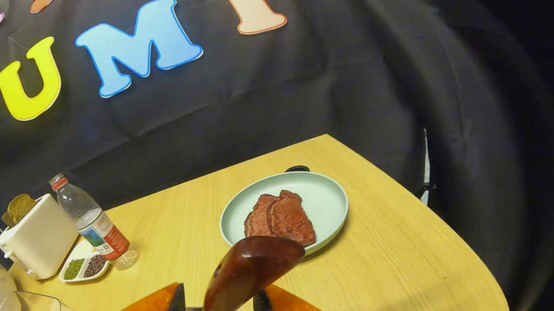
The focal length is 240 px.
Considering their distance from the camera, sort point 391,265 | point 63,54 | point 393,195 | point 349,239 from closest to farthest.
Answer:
1. point 391,265
2. point 349,239
3. point 393,195
4. point 63,54

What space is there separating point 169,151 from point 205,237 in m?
0.39

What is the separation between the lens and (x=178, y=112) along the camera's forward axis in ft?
2.05

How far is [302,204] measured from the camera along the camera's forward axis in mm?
356

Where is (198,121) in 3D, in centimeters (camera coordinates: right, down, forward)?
(-22.1, -11.4, 64.6)

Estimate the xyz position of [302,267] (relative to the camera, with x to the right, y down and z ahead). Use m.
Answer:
(0.039, 0.153, 0.258)

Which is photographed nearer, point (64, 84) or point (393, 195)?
point (393, 195)

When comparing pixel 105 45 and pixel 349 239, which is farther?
pixel 105 45

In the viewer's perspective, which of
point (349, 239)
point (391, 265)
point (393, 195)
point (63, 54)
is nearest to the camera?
point (391, 265)

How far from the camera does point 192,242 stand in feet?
1.17

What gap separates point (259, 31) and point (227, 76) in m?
0.19

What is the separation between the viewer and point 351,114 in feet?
2.27

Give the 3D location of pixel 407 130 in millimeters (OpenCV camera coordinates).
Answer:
(384, -95, 603)

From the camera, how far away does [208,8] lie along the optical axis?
21.53 inches

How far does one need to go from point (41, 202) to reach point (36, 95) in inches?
18.28

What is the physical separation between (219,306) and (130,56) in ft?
2.39

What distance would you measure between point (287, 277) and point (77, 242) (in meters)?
0.57

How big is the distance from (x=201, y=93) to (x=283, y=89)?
9.23 inches

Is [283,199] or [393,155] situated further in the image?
[393,155]

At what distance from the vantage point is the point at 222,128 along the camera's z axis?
667mm

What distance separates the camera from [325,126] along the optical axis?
2.407 feet

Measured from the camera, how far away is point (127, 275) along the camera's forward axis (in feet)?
0.97

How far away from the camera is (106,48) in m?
0.50
